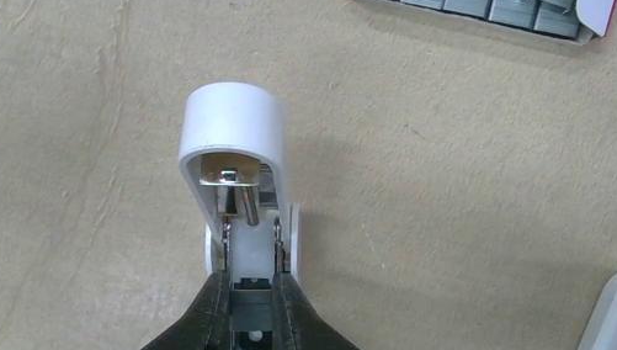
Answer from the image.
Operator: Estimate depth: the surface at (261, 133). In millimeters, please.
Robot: approximately 107mm
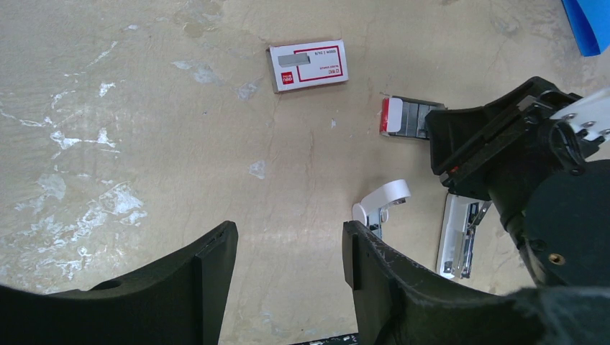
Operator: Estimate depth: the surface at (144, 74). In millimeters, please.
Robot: approximately 241mm
